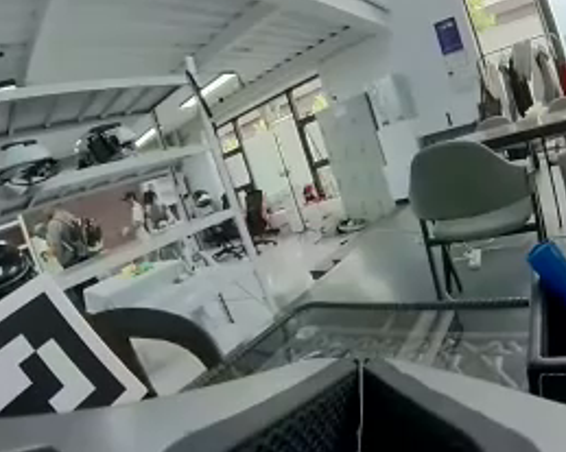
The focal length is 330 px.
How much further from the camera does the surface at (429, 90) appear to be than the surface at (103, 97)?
225cm
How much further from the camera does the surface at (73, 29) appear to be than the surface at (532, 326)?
249cm
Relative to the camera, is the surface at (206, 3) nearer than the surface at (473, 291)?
no
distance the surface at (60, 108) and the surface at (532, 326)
219cm
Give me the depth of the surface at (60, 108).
169cm
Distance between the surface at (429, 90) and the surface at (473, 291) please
353cm
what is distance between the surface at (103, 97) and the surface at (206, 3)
191cm
